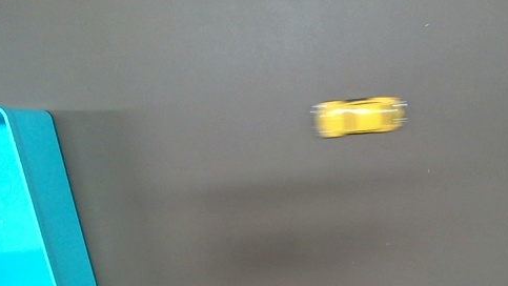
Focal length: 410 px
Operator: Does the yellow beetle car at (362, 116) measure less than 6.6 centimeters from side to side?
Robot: Yes
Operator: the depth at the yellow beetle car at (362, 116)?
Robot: 550 millimeters
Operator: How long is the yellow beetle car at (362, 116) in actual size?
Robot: 123 millimeters
